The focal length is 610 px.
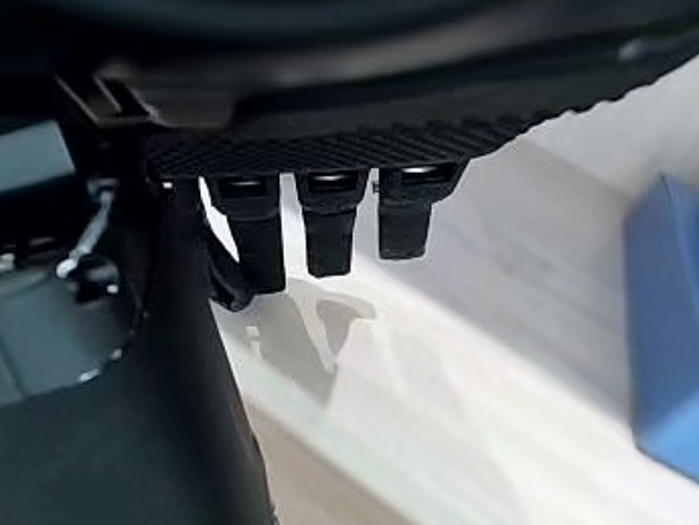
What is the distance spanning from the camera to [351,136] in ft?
0.233

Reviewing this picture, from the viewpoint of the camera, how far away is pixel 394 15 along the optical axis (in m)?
0.052

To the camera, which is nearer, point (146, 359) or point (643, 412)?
point (146, 359)

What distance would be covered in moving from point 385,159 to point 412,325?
0.143m

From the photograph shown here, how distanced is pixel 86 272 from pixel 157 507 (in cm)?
3.0

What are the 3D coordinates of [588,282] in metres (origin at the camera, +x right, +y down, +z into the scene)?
(0.106, 0.010, 0.293)

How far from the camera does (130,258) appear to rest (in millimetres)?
62

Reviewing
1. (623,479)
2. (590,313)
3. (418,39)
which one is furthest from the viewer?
(590,313)

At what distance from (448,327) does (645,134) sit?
24.8 centimetres

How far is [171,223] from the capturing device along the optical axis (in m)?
0.072

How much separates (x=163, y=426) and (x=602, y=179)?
40.1cm

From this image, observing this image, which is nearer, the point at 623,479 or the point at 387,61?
the point at 387,61

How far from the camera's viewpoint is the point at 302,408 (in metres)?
0.173

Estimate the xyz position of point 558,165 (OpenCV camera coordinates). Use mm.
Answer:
(124, -57, 401)

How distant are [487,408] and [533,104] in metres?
0.148

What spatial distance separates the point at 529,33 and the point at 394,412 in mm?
141

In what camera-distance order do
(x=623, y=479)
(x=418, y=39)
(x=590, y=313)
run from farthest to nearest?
(x=590, y=313) → (x=623, y=479) → (x=418, y=39)

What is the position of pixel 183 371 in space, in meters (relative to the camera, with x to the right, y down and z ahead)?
(-0.019, 0.013, 0.067)

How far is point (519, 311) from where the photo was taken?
0.251 metres

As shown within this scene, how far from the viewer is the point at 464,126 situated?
71mm

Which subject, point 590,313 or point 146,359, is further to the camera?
point 590,313

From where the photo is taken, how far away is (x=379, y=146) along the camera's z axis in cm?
7.5

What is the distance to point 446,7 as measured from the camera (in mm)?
52
